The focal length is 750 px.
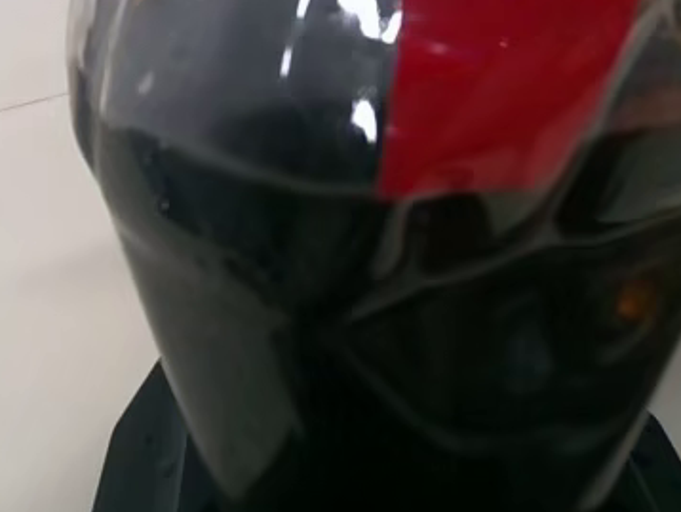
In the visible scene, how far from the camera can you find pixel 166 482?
0.07m

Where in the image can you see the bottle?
(423, 149)

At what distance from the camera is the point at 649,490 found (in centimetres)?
7.3

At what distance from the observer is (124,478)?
0.230ft

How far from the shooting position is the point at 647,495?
0.238ft
